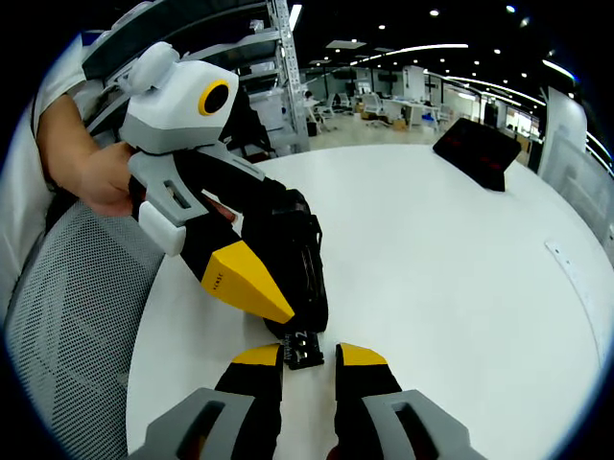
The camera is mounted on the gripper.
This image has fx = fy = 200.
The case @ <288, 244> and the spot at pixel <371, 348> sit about 9.8 centimetres from each other.
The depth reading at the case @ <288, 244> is 12.7 centimetres.
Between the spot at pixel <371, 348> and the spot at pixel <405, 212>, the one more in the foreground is the spot at pixel <371, 348>.
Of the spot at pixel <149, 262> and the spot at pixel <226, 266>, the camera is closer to the spot at pixel <226, 266>.
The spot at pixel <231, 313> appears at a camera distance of 17.0 centimetres.
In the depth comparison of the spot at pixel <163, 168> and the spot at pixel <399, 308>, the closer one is the spot at pixel <163, 168>.
